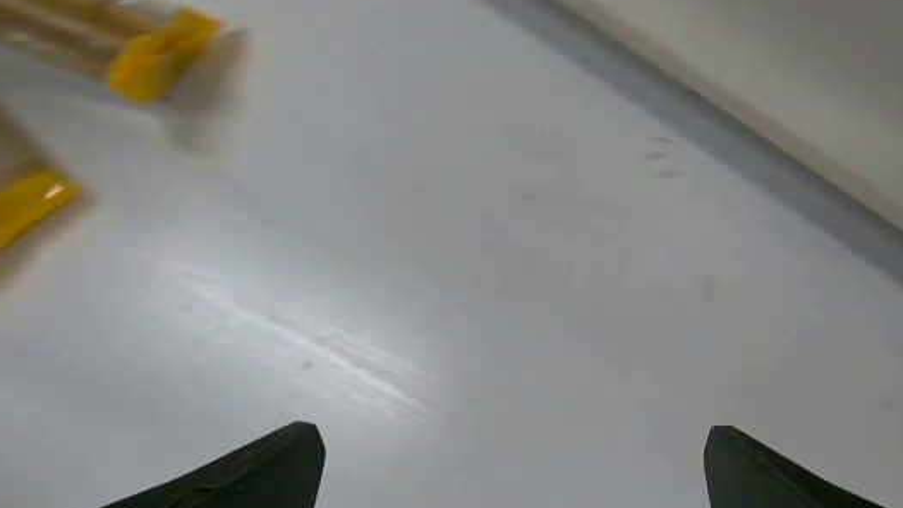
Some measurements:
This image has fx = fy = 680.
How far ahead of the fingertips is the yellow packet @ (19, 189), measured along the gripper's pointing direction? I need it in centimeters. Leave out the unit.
22.6
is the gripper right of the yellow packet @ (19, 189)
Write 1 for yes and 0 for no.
1
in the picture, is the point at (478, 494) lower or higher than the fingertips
lower
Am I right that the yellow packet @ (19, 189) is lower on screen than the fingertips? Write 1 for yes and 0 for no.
0
